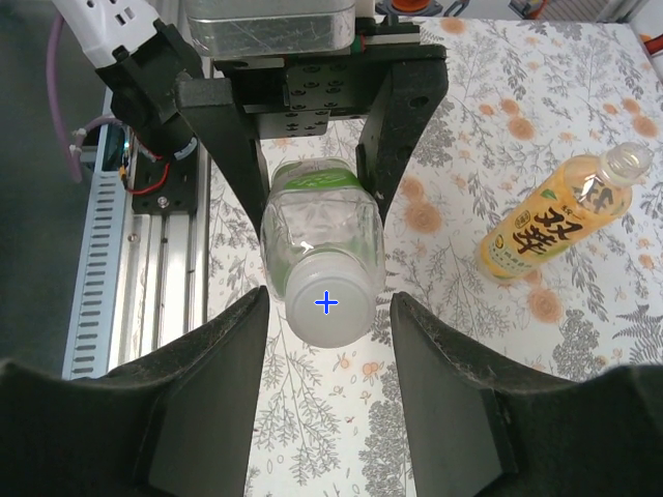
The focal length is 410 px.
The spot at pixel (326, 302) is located 1.0 cm from the end effector's fingertips.
